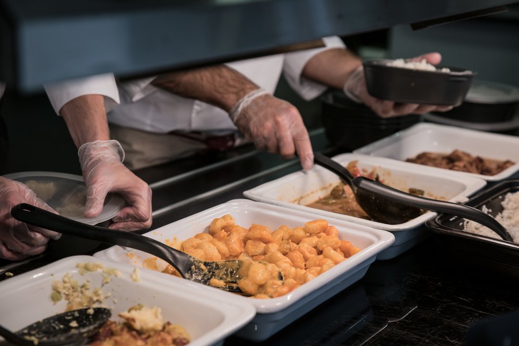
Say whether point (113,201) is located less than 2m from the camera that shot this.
Yes.
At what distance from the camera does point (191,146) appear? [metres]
1.74
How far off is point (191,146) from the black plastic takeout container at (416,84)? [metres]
0.49
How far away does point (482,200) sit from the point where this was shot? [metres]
1.31
